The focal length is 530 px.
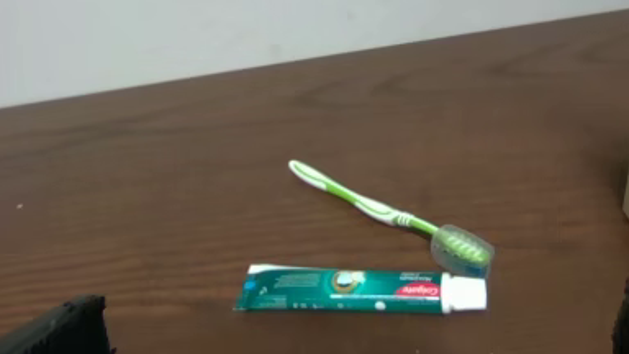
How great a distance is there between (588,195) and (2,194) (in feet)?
1.581

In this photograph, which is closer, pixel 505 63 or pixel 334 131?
pixel 334 131

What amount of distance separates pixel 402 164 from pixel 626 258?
6.74 inches

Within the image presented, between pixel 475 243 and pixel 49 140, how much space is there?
0.447 metres

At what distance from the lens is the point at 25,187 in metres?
0.491

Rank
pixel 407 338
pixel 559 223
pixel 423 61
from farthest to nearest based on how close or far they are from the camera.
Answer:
pixel 423 61
pixel 559 223
pixel 407 338

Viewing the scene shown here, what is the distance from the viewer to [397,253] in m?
0.342

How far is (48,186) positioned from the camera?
0.487 meters

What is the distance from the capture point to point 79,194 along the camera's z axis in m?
0.468

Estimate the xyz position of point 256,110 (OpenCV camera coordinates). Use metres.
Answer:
(-0.057, -0.067, 0.534)

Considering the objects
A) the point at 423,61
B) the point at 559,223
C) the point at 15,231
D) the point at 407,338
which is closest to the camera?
the point at 407,338

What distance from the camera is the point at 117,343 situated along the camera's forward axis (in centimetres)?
32.8

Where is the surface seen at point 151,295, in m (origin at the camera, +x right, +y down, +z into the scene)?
(-0.103, 0.075, 0.354)

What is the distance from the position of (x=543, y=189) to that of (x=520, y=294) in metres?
0.098

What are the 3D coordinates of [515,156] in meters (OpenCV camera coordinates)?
(0.155, -0.016, 0.399)

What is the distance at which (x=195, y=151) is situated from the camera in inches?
19.25

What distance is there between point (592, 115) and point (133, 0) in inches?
18.57

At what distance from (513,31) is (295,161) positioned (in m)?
0.325

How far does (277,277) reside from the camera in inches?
12.94

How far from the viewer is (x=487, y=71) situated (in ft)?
1.696

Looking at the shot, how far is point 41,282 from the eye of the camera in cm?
38.4
